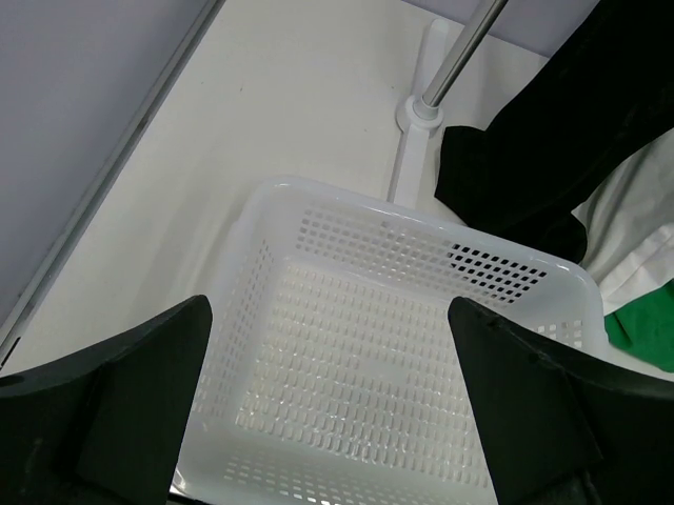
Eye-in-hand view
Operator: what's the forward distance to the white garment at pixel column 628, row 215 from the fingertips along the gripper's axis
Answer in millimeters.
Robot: 245 millimeters.
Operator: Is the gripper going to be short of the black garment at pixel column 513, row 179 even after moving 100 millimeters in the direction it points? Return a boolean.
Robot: True
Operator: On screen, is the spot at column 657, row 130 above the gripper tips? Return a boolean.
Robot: True.
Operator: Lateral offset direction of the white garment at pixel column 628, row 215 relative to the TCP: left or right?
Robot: Right.
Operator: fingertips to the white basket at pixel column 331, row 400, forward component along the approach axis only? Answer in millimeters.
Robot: 73 millimeters.
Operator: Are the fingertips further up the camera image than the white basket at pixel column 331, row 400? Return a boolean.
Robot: True.
